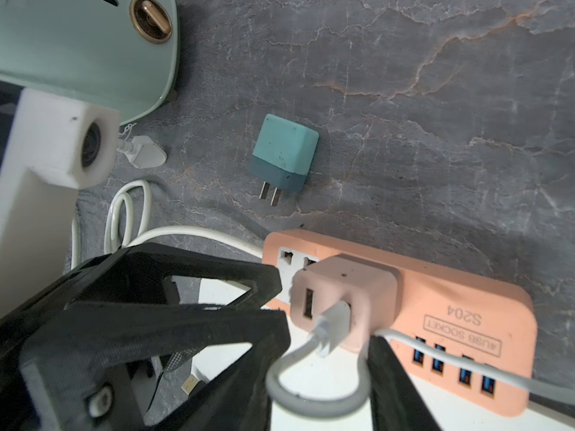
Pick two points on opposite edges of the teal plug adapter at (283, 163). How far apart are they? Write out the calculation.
Actual size: about 4.5 cm
Edge pixels: (252, 153), (308, 172)
Apparent size = sqrt((308 - 252)^2 + (172 - 153)^2) = 59 px
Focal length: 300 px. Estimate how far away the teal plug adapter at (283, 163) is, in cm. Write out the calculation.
Depth = focal length * actual size / apparent size = 300 * 4.5 / 59 = 22.9 cm
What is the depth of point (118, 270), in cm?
14.3
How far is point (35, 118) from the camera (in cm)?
10.3
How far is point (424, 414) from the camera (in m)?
0.063
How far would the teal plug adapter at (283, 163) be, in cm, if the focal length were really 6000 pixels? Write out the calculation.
Depth = focal length * actual size / apparent size = 6000 * 4.5 / 59 = 457.6 cm
